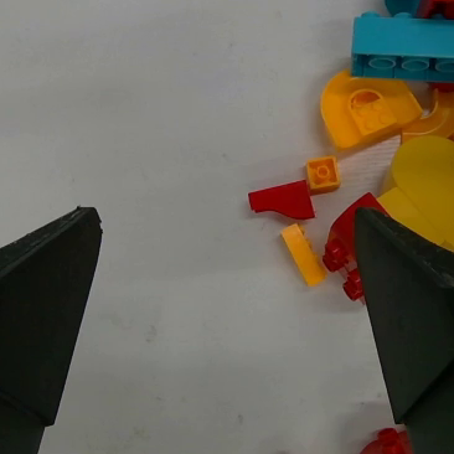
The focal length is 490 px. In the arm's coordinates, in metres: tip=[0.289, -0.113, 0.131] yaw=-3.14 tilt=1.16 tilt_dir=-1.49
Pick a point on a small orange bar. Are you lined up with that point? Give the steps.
Small orange bar: at (300, 254)
Where the gripper would land if it went straight down: (268, 250)
Offset right in the image: about 0.017 m
Offset up in the image: about -0.004 m
Image right, in the arm's axes = (cos(yaw), sin(yaw)) = (cos(-3.14), sin(-3.14)) = (-1.000, -0.002)
Image up, in the arm's axes = (-sin(yaw), cos(yaw)) = (0.002, -1.000)
Move = offset right * image right + offset up * image up = 0.017 * (-1.000, -0.002) + (-0.004) * (0.002, -1.000) = (-0.017, 0.004) m
Target = tip + move = (0.289, -0.113) + (-0.017, 0.004) = (0.272, -0.109) m
Length of the move = sqrt((-0.017)^2 + 0.004^2) = 0.017 m
Lined up (within 0.02 m)? 0.017 < 0.02, so yes
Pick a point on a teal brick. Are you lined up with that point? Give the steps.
Teal brick: at (424, 46)
Where the gripper would land if it went straight down: (268, 250)
Offset right in the image: about 0.080 m
Offset up in the image: about 0.086 m
Image right, in the arm's axes = (cos(yaw), sin(yaw)) = (cos(-3.14), sin(-3.14)) = (-1.000, -0.002)
Image up, in the arm's axes = (-sin(yaw), cos(yaw)) = (0.002, -1.000)
Move = offset right * image right + offset up * image up = 0.080 * (-1.000, -0.002) + 0.086 * (0.002, -1.000) = (-0.080, -0.086) m
Target = tip + move = (0.289, -0.113) + (-0.080, -0.086) = (0.209, -0.199) m
Length of the move = sqrt((-0.080)^2 + (-0.086)^2) = 0.117 m
Lined up (within 0.02 m)? 0.117 >= 0.02, so no
